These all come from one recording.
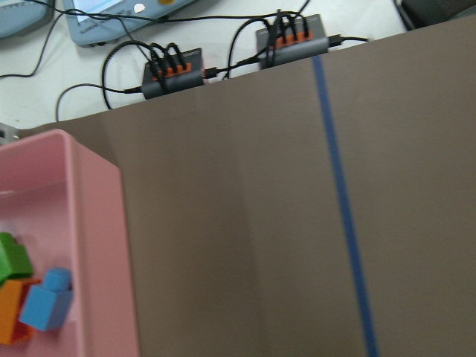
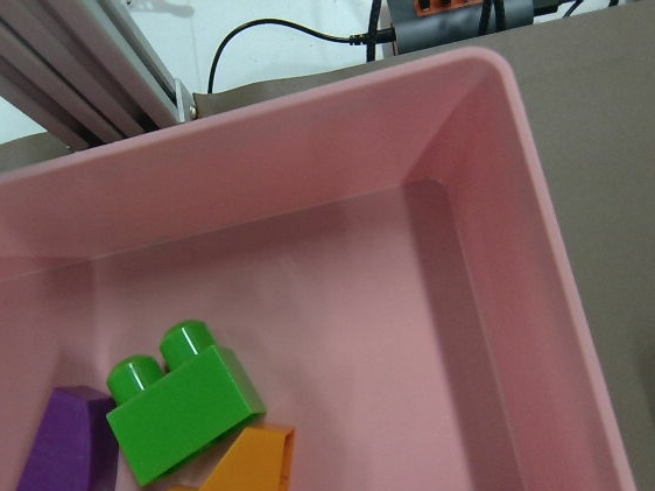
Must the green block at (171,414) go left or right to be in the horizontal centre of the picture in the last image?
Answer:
right
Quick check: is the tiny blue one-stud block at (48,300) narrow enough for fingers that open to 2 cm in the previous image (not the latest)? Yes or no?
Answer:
no
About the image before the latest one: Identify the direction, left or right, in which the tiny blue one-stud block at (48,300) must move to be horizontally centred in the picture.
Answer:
right
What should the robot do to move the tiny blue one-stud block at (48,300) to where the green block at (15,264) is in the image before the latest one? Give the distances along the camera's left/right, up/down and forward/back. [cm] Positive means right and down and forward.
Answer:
-4.9, -3.1, 2.3
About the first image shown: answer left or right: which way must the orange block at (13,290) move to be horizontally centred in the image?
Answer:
right
